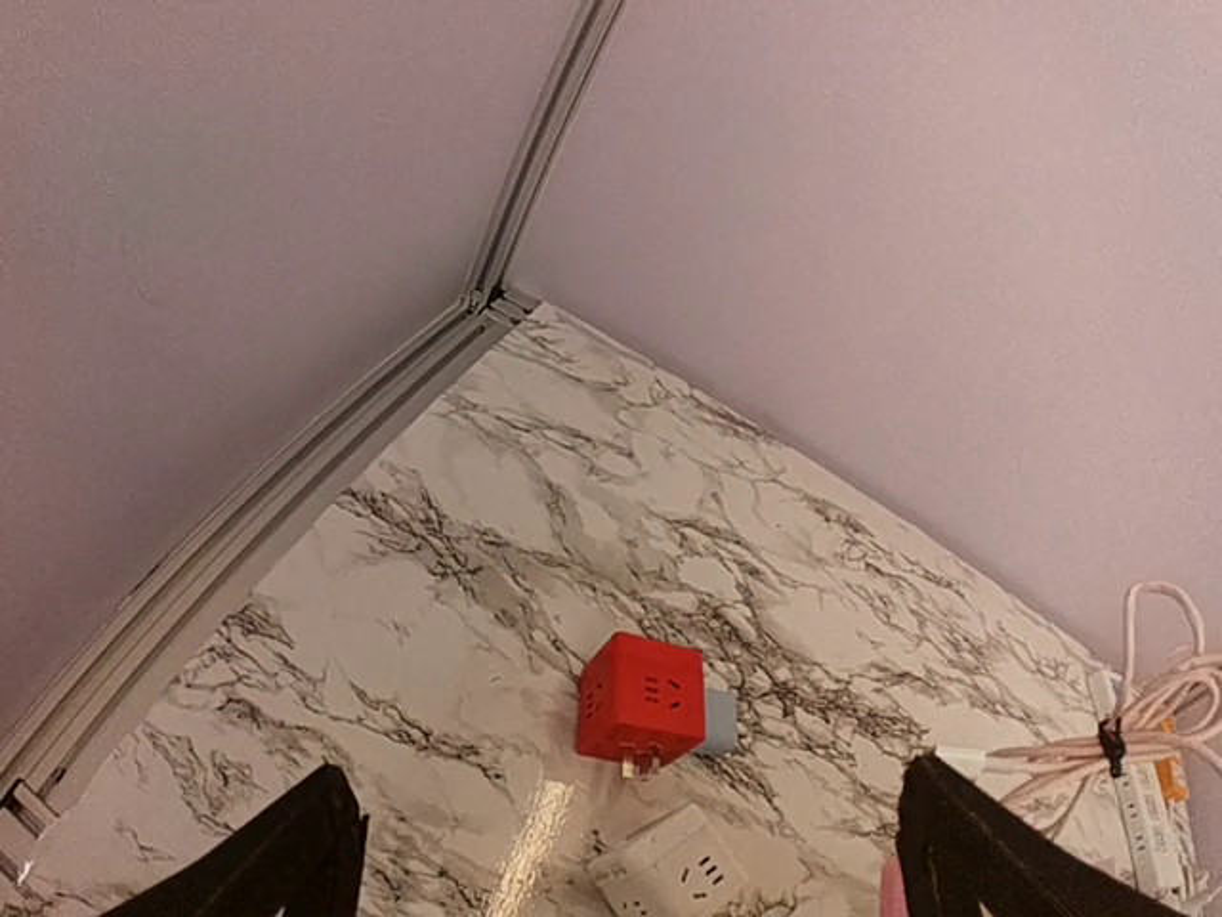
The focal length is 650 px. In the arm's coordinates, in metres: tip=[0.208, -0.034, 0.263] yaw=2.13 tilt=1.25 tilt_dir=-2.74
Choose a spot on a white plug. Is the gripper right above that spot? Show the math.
White plug: pixel (673, 870)
Going straight down, the gripper lands at: (415, 913)
Gap right in the image ~ 0.117 m
Gap up in the image ~ 0.029 m
Image right, in the arm's axes = (cos(yaw), sin(yaw)) = (cos(2.13), sin(2.13)) = (-0.531, 0.848)
Image up, in the arm's axes = (-sin(yaw), cos(yaw)) = (-0.848, -0.531)
Move = gap right * image right + gap up * image up = 0.117 * (-0.531, 0.848) + 0.029 * (-0.848, -0.531) = (-0.087, 0.084) m
Target = tip + move = (0.208, -0.034) + (-0.087, 0.084) = (0.121, 0.050) m
Length of the move = sqrt((-0.087)**2 + 0.084**2) = 0.121 m
Lined up (within 0.02 m)? 0.121 >= 0.02, so no
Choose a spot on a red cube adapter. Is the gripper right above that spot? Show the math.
Red cube adapter: pixel (642, 686)
Going straight down, the gripper lands at: (415, 913)
Gap right in the image ~ 0.102 m
Gap up in the image ~ 0.132 m
Image right, in the arm's axes = (cos(yaw), sin(yaw)) = (cos(2.13), sin(2.13)) = (-0.531, 0.848)
Image up, in the arm's axes = (-sin(yaw), cos(yaw)) = (-0.848, -0.531)
Move = gap right * image right + gap up * image up = 0.102 * (-0.531, 0.848) + 0.132 * (-0.848, -0.531) = (-0.166, 0.016) m
Target = tip + move = (0.208, -0.034) + (-0.166, 0.016) = (0.042, -0.018) m
Length of the move = sqrt((-0.166)**2 + 0.016**2) = 0.167 m
Lined up (within 0.02 m)? 0.167 >= 0.02, so no
